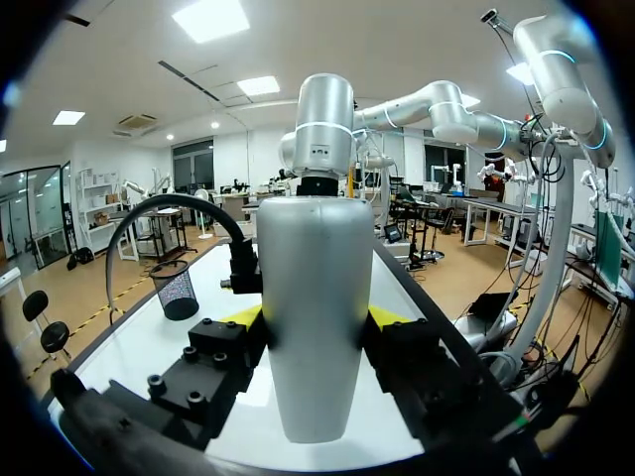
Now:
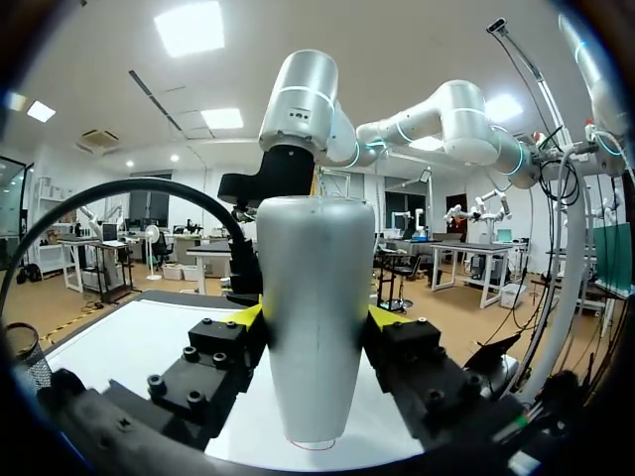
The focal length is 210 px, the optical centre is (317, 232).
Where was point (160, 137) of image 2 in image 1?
[198, 109]
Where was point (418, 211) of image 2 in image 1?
[455, 166]
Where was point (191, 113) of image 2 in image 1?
[228, 85]
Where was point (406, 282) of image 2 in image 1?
[439, 234]
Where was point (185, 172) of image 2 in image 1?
[226, 136]
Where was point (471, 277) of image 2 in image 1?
[503, 237]
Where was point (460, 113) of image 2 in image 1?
[442, 106]
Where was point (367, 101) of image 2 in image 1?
[397, 62]
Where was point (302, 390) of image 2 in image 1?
moved
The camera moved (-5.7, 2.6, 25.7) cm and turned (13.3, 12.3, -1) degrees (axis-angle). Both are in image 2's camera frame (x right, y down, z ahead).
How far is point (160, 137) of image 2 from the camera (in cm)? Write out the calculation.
Same point in image 1: (198, 109)
Lens distortion: too large to triangulate
Depth ≈ 277.8 cm
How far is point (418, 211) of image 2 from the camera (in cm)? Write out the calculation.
Same point in image 1: (455, 166)
Lens distortion: too large to triangulate
Depth ≈ 436.7 cm
